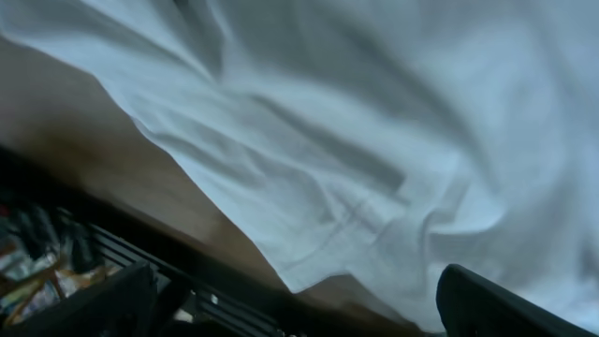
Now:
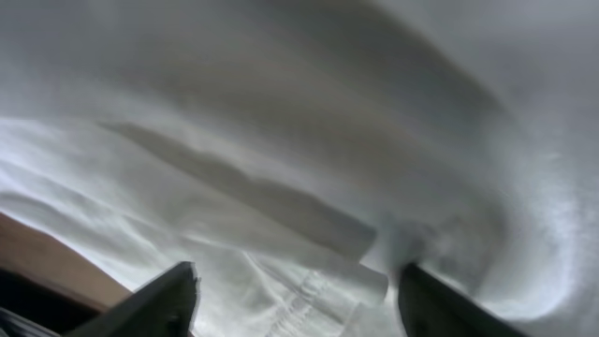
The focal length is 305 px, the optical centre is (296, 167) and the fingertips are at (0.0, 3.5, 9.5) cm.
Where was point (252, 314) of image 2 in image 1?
[319, 226]
